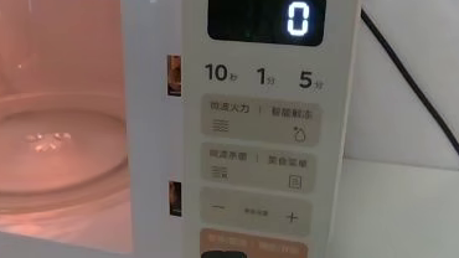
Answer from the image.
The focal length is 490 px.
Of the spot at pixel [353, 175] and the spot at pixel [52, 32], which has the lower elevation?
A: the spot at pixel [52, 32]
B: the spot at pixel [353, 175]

B

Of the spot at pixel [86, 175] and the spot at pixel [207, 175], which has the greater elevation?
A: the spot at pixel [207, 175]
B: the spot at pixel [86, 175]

A

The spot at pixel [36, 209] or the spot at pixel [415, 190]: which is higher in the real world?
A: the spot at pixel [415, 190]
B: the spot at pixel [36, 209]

B

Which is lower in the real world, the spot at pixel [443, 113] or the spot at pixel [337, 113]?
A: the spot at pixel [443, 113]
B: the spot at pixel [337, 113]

A

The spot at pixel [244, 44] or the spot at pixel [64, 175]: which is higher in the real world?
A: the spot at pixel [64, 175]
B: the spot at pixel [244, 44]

B

